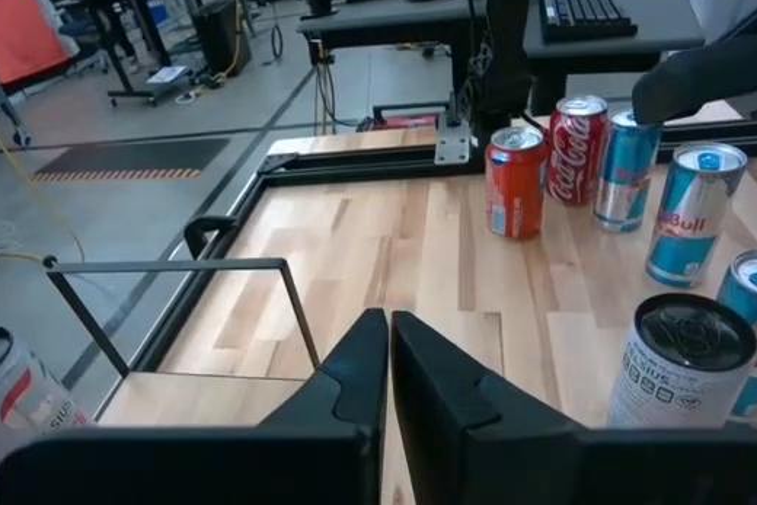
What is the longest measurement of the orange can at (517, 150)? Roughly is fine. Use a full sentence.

Lengthwise, the orange can at (517, 150) comes in at around 127 millimeters.

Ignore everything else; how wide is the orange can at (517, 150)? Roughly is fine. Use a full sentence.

Width-wise, the orange can at (517, 150) comes in at 61 millimeters.

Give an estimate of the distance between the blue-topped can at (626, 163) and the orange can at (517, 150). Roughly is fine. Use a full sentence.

A straight line from the blue-topped can at (626, 163) to the orange can at (517, 150) would be 115 millimeters long.

